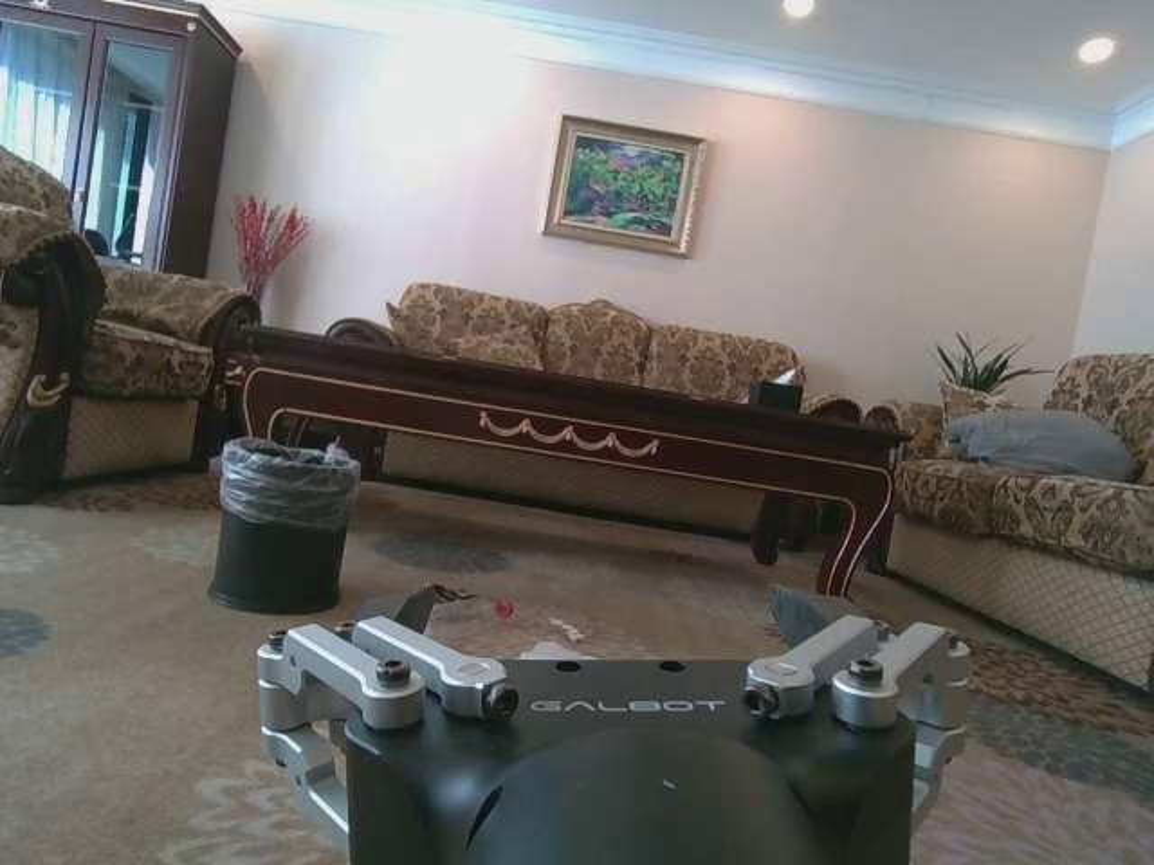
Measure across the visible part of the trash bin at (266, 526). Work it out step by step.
Actual span ≈ 20.3 cm
Edge pixels: (223, 521), (345, 536)
Span in the image = √((345 − 223)² + (536 − 521)²) = 123 px
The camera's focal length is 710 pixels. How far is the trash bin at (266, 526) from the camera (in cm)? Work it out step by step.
Depth = focal length × actual span ÷ span in the image = 710 × 20.3 ÷ 123 = 117.2 cm
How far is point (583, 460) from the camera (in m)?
1.792
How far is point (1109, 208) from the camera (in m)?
3.758
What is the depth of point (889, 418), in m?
2.634
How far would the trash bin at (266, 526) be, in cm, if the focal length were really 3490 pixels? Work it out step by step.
Depth = focal length × actual span ÷ span in the image = 3490 × 20.3 ÷ 123 = 576.0 cm
